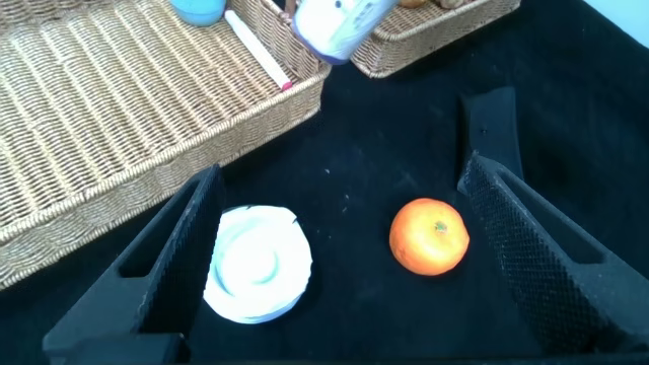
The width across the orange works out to 7 cm.
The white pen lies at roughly 42 cm from the camera.
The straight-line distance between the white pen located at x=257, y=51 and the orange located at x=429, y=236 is 31 cm.
